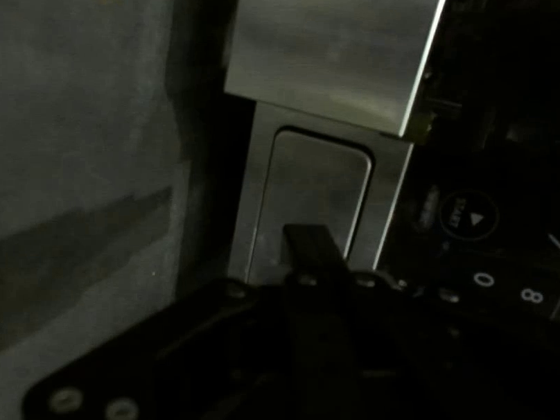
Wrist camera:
Give me the depth of the large rectangular button at pixel (318,179). Roughly is fine. Write numbers in words.
six inches
Taking pixel (3,64) as the reference, how far behind it is pixel (401,283) in depth? Roughly is fine. Write numbers in words.
three inches
how far is it the round START button at pixel (469,215) to the large rectangular button at pixel (318,179)
Roughly is fine. Write numbers in words.
two inches
